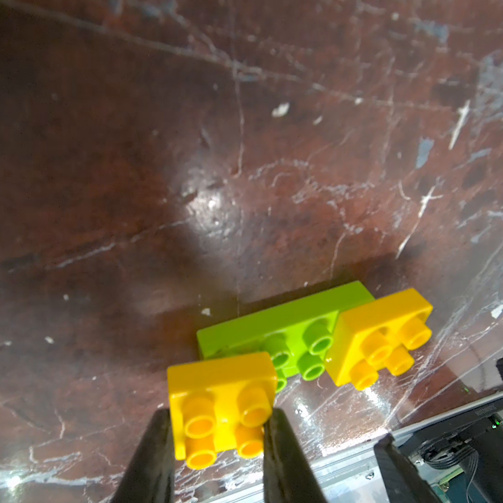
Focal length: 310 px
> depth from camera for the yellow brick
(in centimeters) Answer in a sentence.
In camera coordinates, the yellow brick has a depth of 8.6 centimetres.
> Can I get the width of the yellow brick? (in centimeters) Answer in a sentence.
The width across the yellow brick works out to 2.8 centimetres.
